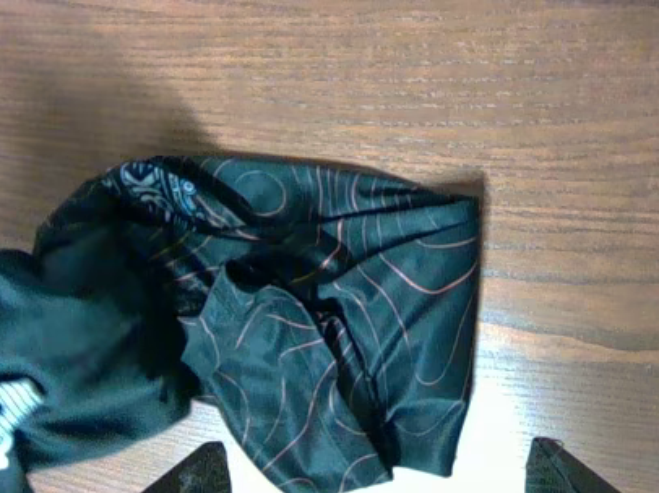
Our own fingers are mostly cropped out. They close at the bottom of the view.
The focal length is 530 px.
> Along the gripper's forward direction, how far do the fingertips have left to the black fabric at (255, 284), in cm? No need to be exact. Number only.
22
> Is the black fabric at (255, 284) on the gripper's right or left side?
left
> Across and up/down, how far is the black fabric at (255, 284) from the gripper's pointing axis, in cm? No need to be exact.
left 7; down 6
